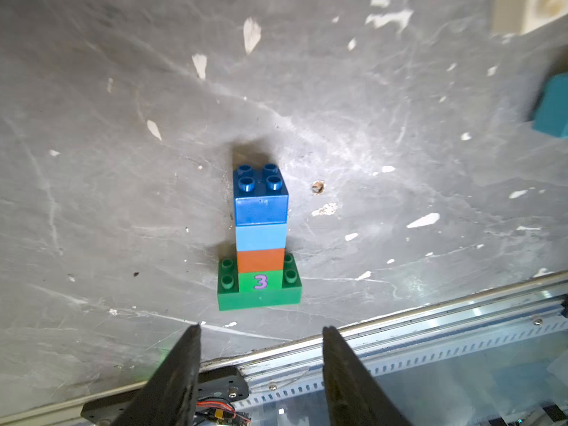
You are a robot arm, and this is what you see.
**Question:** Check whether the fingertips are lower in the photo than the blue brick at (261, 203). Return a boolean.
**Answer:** true

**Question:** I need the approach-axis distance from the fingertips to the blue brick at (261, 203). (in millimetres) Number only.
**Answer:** 61

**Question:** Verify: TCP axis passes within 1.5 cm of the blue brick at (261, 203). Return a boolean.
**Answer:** false

